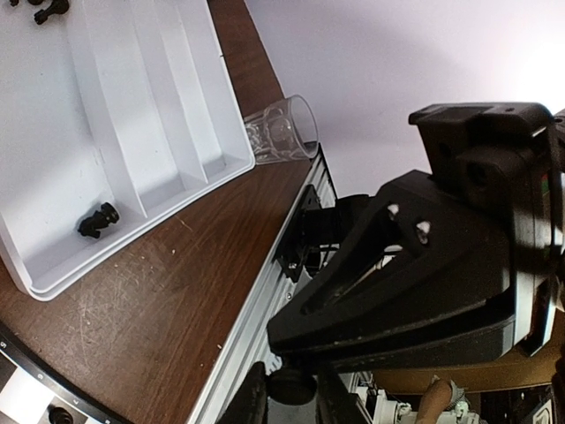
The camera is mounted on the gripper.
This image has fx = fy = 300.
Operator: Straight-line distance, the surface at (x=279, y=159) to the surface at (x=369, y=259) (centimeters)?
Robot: About 28.5 cm, straight-line.
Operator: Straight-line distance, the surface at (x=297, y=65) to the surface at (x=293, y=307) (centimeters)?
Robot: About 53.4 cm, straight-line.
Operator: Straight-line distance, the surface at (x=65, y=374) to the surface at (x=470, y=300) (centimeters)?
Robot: About 23.9 cm, straight-line.
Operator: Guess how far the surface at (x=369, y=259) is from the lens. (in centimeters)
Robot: Around 11.0 cm.
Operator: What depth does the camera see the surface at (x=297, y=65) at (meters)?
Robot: Looks like 0.522 m.
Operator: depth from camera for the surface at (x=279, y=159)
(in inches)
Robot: Close to 14.8 in.
